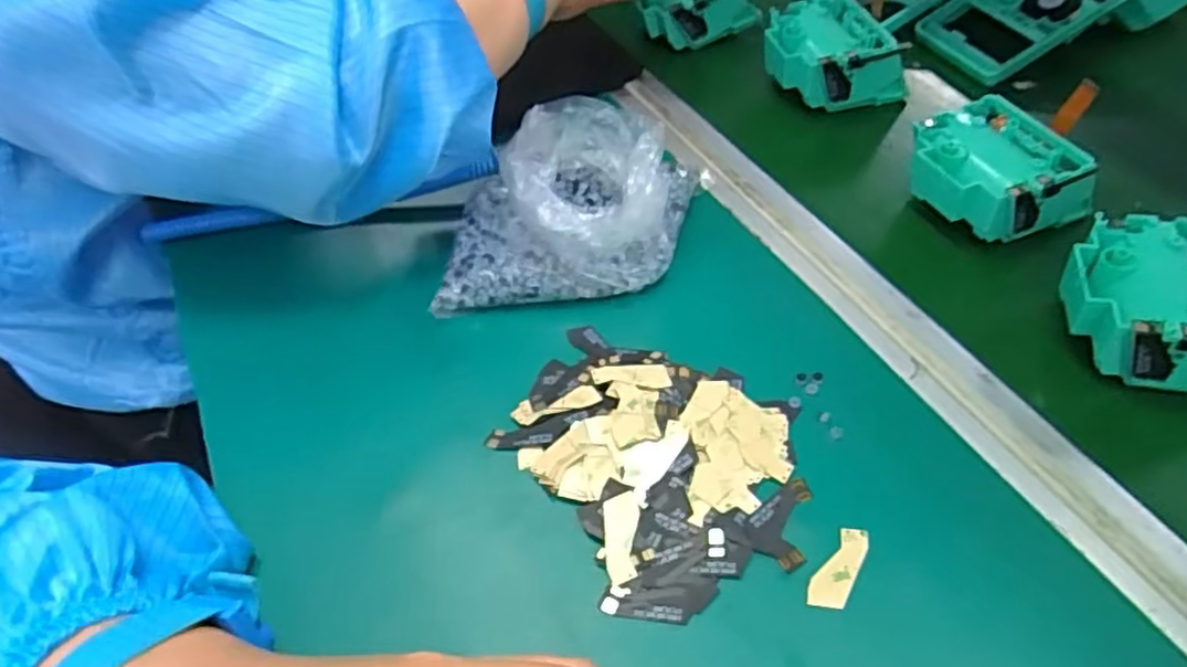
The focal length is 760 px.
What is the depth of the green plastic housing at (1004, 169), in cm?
40.6
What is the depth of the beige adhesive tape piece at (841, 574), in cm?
29.5
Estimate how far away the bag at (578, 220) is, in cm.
41.5
